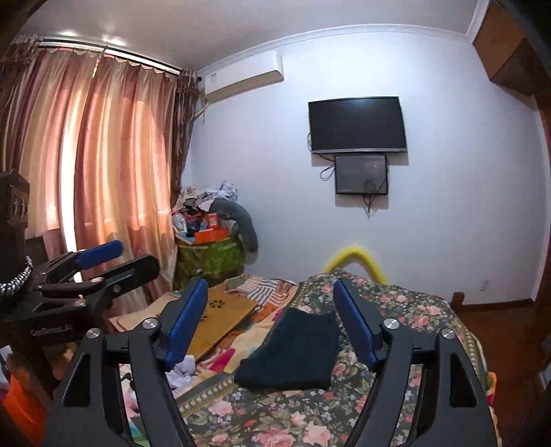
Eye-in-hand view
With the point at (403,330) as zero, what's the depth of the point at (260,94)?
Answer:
Roughly 1.60 metres.
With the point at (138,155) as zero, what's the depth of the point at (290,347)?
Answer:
Roughly -1.01 metres.
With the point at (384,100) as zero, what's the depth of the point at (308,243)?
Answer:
Roughly 0.55 metres.
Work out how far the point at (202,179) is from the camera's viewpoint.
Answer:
Roughly 2.10 metres.
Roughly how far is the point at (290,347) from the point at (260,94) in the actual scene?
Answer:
Roughly 1.95 metres.
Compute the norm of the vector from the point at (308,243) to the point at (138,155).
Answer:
Roughly 1.64 metres.
